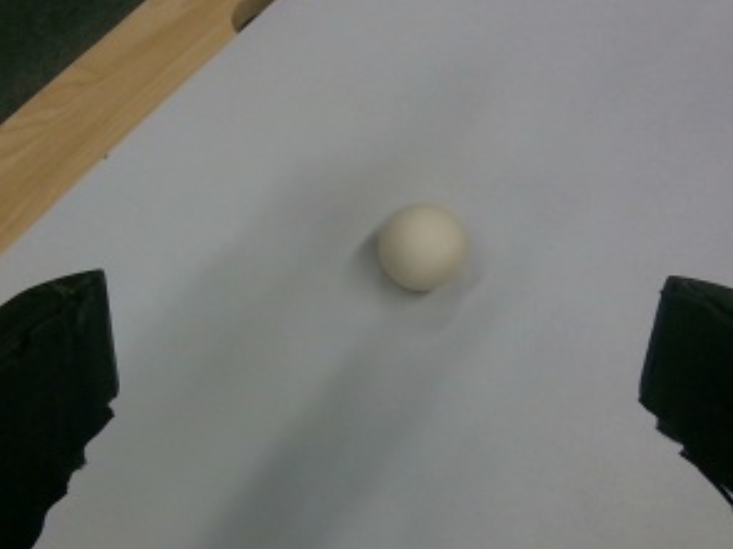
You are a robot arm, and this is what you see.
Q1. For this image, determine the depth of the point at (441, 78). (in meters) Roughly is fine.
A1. 0.32

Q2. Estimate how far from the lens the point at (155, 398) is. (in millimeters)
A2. 246

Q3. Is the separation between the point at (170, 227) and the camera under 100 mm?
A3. No

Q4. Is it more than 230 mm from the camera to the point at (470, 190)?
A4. Yes

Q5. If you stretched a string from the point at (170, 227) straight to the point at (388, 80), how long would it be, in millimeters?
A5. 151

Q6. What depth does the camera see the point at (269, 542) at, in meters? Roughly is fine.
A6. 0.22

